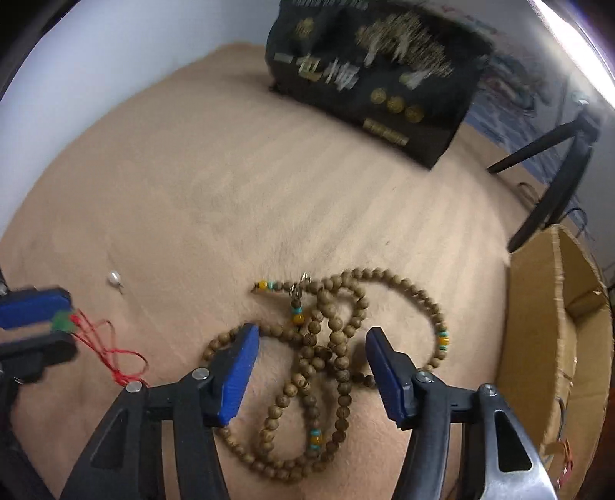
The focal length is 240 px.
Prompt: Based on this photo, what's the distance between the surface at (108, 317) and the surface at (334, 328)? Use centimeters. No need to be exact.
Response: 15 centimeters

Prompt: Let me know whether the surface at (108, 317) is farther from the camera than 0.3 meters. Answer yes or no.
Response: no

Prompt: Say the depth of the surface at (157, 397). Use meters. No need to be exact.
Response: 0.06 meters

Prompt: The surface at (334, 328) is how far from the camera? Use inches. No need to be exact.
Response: 5 inches

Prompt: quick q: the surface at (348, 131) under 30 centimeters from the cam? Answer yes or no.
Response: yes

